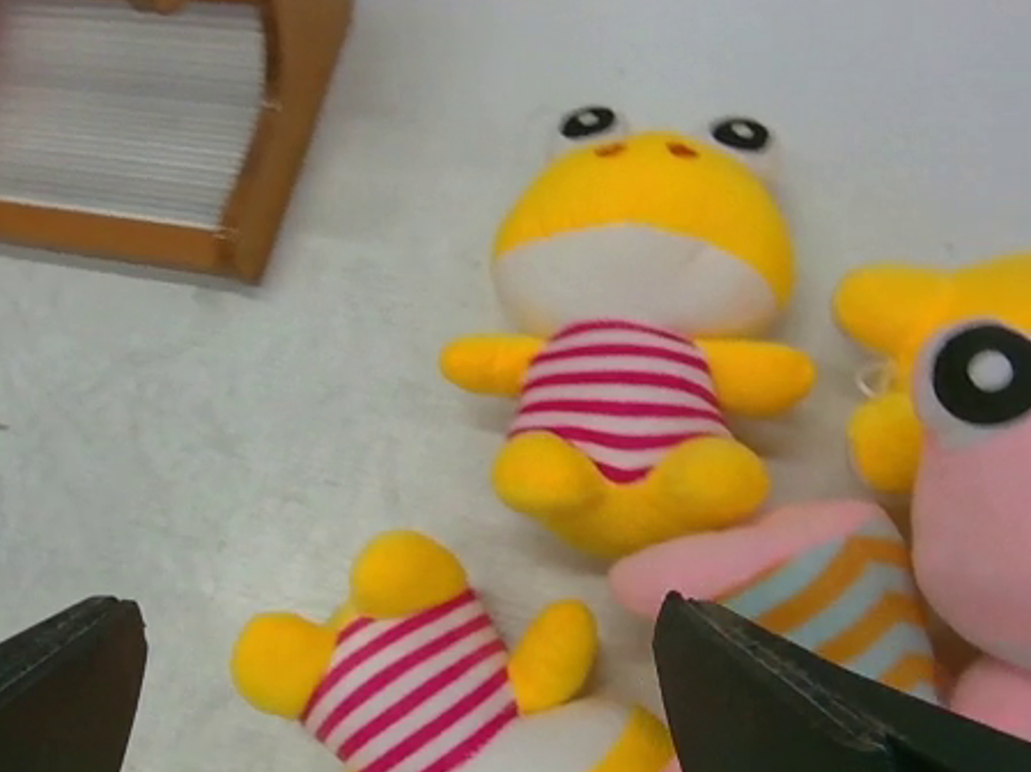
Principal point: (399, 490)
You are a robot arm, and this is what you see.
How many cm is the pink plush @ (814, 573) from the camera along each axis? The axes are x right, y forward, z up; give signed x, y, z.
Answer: (12.9, 27.9, -2.6)
